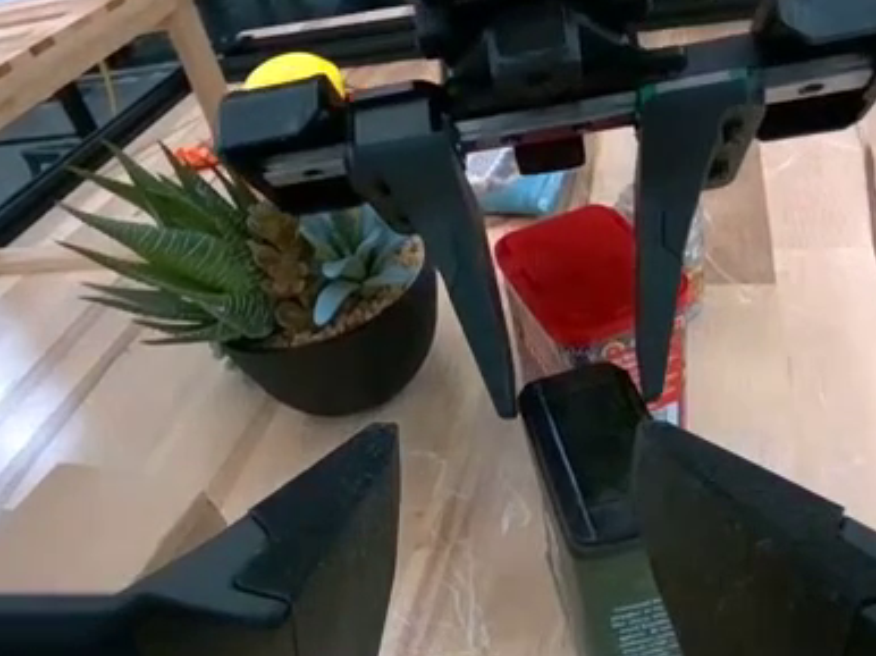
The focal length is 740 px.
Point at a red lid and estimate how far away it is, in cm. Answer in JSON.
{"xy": [566, 259], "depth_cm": 25.0}
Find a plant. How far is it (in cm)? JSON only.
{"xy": [352, 239], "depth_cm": 28.3}
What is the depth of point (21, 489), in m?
0.351
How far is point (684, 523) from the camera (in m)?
0.086
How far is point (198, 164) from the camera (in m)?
0.605
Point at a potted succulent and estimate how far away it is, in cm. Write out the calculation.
Position in the image: (302, 291)
Endpoints: (135, 220), (427, 351)
Span in the image = sqrt((427 - 135)^2 + (351 - 220)^2) = 320 px
Physical span: about 13.1 cm
Depth = focal length * physical span / span in the image = 740 * 13.1 / 320 = 30.3 cm
